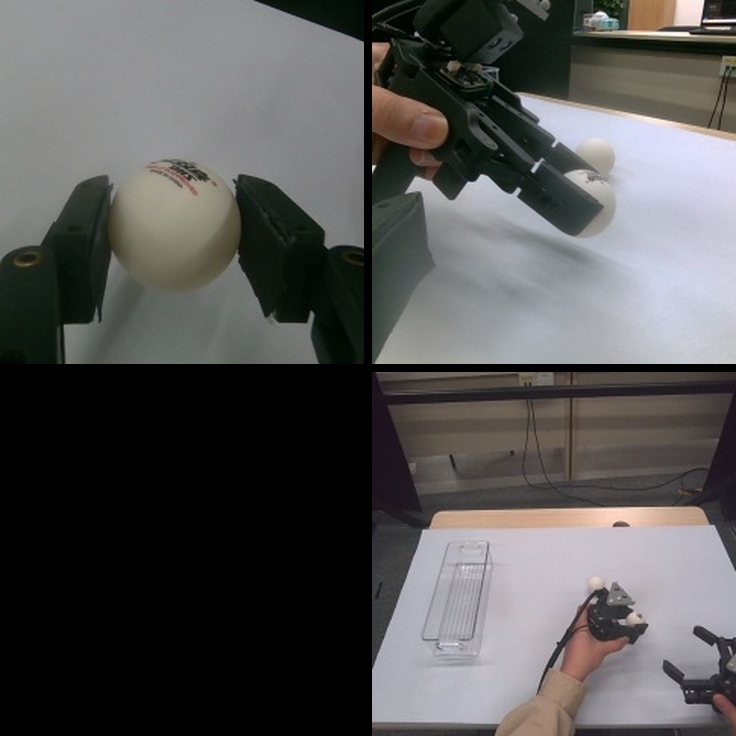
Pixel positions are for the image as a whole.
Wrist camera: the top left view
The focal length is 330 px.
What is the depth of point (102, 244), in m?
0.082
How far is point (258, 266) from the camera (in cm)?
7.9
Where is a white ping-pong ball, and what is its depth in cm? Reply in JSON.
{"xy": [175, 230], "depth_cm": 7.2}
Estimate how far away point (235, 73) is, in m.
0.231
